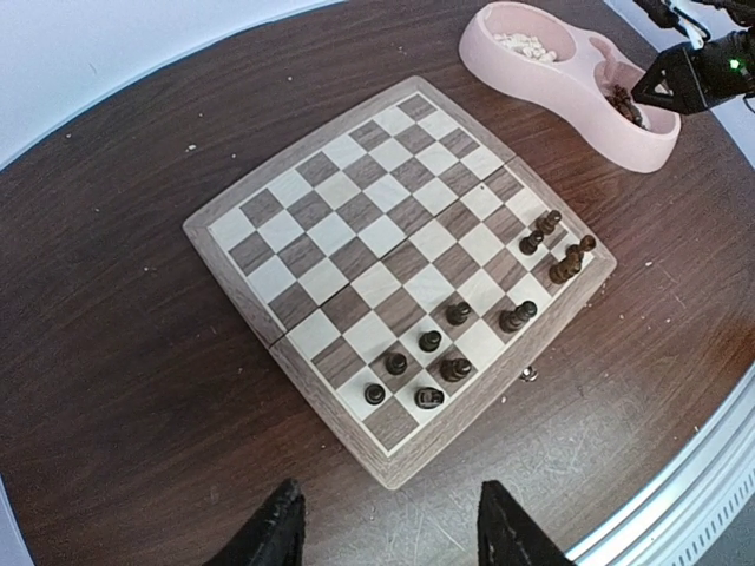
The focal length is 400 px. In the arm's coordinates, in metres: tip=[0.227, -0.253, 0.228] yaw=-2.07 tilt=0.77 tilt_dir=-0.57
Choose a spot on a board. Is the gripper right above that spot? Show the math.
Board: at (392, 217)
Spot straight below the gripper: (375, 454)
Offset right in the picture ≈ 0.012 m
Offset up in the picture ≈ 0.190 m
Picture right, in the arm's axes = (cos(yaw), sin(yaw)) = (cos(-2.07), sin(-2.07)) = (-0.479, -0.878)
Picture up, in the arm's axes = (-sin(yaw), cos(yaw)) = (0.878, -0.479)
Move = offset right × picture right + offset up × picture up = 0.012 × (-0.479, -0.878) + 0.190 × (0.878, -0.479) = (0.161, -0.102) m
Goal = tip + move = (0.227, -0.253) + (0.161, -0.102) = (0.388, -0.355) m
Length of the move = √(0.161² + (-0.102)²) = 0.191 m
Lined up (within 0.02 m)? 0.191 ≥ 0.02, so no
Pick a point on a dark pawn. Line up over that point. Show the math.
Dark pawn: at (514, 318)
Spot straight below the gripper: (375, 454)
Offset right in the picture ≈ 0.103 m
Offset up in the picture ≈ 0.099 m
Picture right, in the arm's axes = (cos(yaw), sin(yaw)) = (cos(-2.07), sin(-2.07)) = (-0.479, -0.878)
Picture up, in the arm's axes = (-sin(yaw), cos(yaw)) = (0.878, -0.479)
Move = offset right × picture right + offset up × picture up = 0.103 × (-0.479, -0.878) + 0.099 × (0.878, -0.479) = (0.038, -0.138) m
Goal = tip + move = (0.227, -0.253) + (0.038, -0.138) = (0.265, -0.391) m
Length of the move = √(0.038² + (-0.138)²) = 0.143 m
Lined up before the move (within 0.02 m)? 0.143 ≥ 0.02, so no
